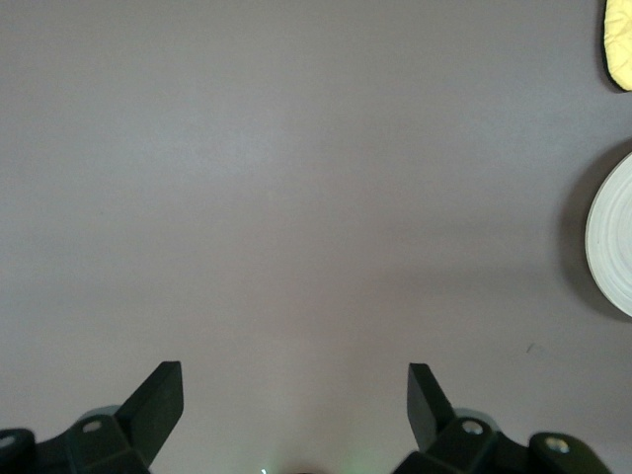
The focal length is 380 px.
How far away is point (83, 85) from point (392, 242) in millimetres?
556

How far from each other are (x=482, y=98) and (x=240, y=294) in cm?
49.4

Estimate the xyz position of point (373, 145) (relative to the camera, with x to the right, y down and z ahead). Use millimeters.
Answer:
(85, -148, 595)

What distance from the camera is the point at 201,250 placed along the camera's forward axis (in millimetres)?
640

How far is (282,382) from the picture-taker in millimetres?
671

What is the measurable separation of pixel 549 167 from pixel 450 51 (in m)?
0.23

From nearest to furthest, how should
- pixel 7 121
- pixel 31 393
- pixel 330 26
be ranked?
pixel 330 26, pixel 7 121, pixel 31 393

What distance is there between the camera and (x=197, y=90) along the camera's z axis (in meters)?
0.60

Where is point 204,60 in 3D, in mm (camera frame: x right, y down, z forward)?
(-177, -280, 590)

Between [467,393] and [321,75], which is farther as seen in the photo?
[467,393]

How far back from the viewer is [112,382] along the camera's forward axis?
0.69 metres

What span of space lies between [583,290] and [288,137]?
1.746 feet

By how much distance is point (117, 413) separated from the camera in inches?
4.51

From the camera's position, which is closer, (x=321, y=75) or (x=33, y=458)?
(x=33, y=458)

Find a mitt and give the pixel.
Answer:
[620,40]

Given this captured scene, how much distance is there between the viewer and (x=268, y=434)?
27.16 inches

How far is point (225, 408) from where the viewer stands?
68.7 cm

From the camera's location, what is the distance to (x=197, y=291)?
0.65 metres
